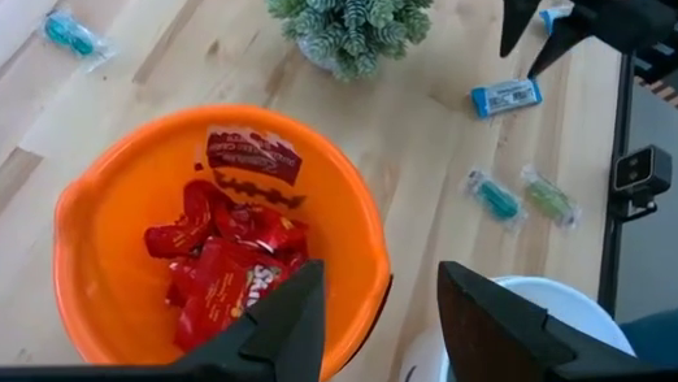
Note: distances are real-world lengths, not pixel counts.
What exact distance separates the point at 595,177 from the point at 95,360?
1.612ft

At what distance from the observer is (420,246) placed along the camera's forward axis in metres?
0.39

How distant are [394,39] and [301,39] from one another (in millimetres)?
83

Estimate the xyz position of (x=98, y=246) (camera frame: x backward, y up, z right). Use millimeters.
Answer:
(-225, -30, -129)

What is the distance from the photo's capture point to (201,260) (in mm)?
284

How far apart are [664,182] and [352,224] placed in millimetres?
356

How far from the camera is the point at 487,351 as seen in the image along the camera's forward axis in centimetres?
7.6

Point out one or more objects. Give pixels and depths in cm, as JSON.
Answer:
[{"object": "orange bowl", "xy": [96, 242], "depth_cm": 22.4}]

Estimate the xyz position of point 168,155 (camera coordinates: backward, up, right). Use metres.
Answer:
(-0.251, 0.021, -0.101)

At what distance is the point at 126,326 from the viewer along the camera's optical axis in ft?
0.77

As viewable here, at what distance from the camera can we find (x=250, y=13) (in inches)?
17.21

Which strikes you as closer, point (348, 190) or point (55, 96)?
point (348, 190)

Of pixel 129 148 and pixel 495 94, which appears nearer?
pixel 129 148

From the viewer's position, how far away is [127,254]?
26.0 cm

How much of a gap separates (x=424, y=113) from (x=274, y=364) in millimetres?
410

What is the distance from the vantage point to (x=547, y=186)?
0.44 m

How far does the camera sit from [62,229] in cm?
20.1

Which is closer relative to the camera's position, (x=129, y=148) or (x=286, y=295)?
(x=286, y=295)
